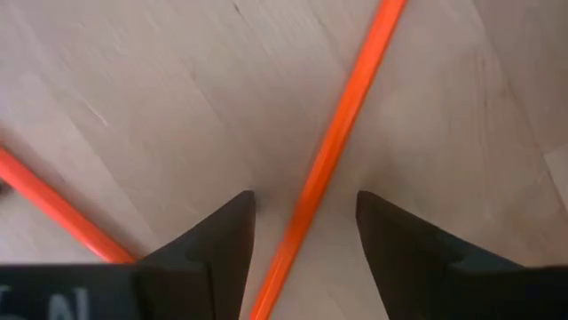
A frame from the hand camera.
Gripper-to-orange pencil @ column 19, row 177 alignment offset, please. Reply in plain English.
The lateral and vertical move bringing the gripper in line with the orange pencil @ column 19, row 177 is 10.4 cm left and 1.4 cm up.
Depth reading at the orange pencil @ column 19, row 177? Reply in plain English.
The range from the camera to the orange pencil @ column 19, row 177 is 10.1 cm.
